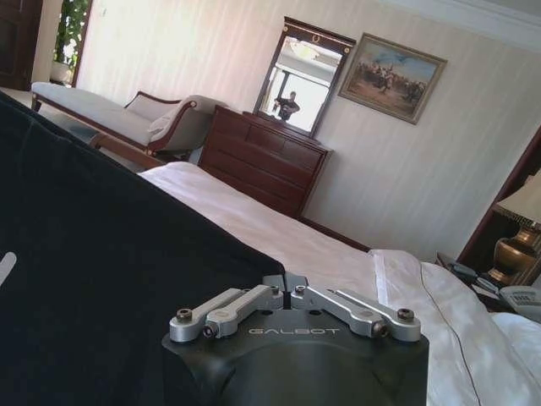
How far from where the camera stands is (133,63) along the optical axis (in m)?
3.90

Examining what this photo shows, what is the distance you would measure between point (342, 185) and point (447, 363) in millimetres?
2788

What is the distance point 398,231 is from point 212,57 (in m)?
2.73

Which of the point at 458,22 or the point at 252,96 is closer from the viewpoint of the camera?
the point at 458,22

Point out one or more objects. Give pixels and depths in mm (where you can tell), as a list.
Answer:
- bed [338, 255]: 1425 mm
- shirt [94, 280]

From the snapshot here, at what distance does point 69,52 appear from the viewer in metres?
4.90

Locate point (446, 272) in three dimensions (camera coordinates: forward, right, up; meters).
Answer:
(1.580, 0.863, -0.323)

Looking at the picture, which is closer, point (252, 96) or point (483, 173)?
point (483, 173)

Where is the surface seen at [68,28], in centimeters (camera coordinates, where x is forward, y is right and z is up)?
(481.1, -291.9, 260.1)

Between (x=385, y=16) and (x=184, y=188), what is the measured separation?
279.1 centimetres

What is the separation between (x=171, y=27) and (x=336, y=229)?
2912mm

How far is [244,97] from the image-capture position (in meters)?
3.61

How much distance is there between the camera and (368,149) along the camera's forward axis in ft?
10.99

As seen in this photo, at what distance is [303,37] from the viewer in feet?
10.75

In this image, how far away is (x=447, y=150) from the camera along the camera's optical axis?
123.91 inches

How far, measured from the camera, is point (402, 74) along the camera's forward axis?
312.7 centimetres

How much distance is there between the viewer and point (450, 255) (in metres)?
3.30

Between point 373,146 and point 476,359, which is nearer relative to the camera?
point 476,359
